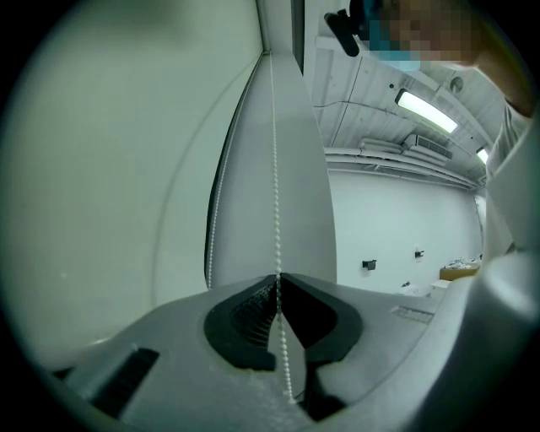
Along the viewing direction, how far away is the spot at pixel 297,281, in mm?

About 90 mm from the camera.

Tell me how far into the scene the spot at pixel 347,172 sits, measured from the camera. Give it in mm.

I'd estimate 1784 mm.

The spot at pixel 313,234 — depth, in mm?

Around 212 mm.

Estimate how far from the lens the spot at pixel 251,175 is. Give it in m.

0.255 m from the camera.

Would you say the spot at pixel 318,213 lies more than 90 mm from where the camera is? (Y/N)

Y

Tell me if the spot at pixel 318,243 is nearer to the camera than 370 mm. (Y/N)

Y

